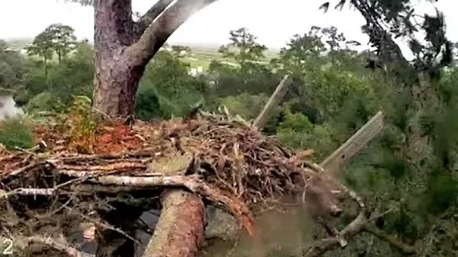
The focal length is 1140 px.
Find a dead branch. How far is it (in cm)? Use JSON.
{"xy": [192, 187], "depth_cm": 488.0}
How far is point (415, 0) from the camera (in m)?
5.46
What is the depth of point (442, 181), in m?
4.83
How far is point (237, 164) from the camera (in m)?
5.26
